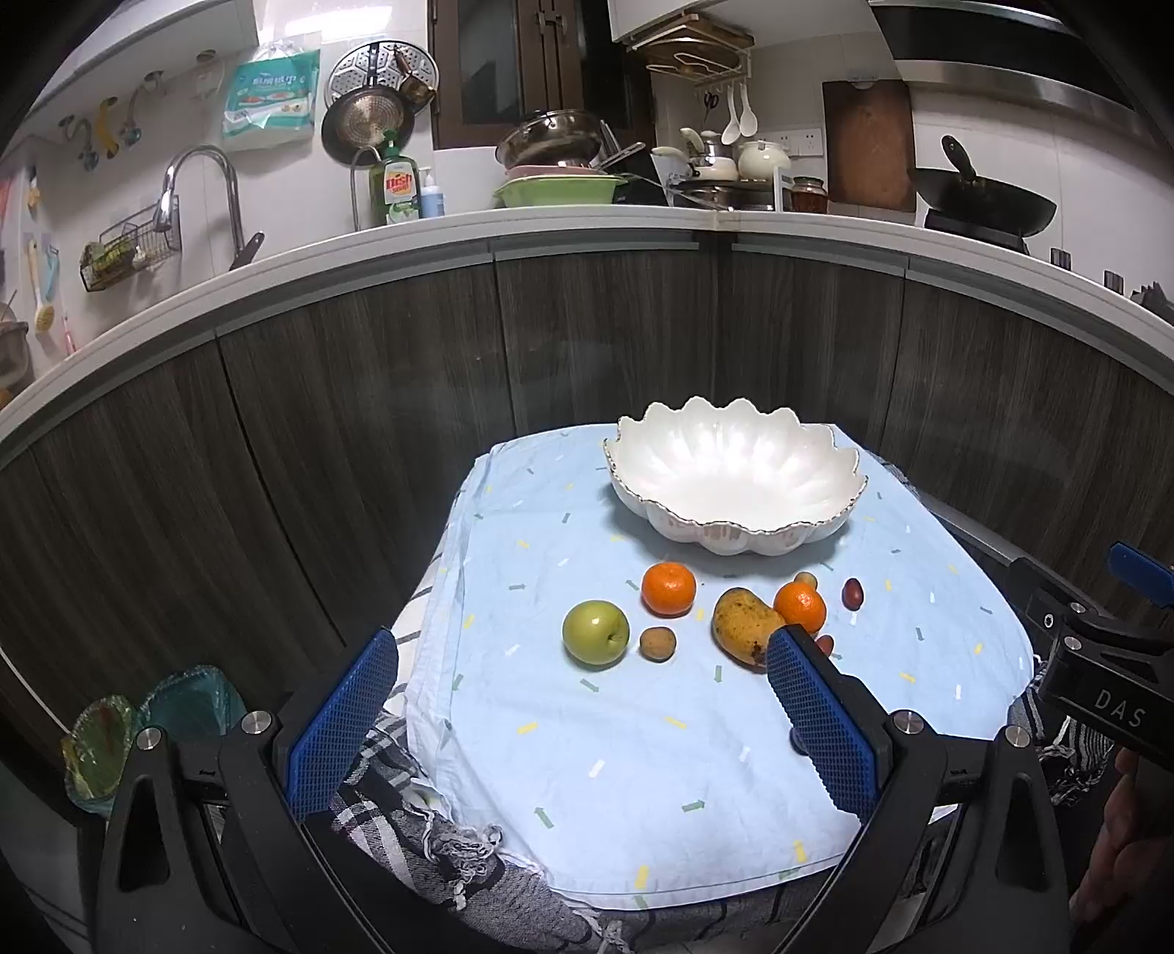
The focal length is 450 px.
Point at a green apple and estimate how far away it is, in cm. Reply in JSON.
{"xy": [593, 627], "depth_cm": 30.3}
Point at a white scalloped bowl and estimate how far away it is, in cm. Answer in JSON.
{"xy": [735, 478], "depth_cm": 52.5}
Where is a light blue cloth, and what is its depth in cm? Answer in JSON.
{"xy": [596, 770], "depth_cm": 24.6}
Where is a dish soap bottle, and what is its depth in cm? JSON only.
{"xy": [397, 177], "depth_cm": 74.7}
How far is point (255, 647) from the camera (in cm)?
59.9
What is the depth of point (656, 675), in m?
0.307
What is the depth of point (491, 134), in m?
0.893
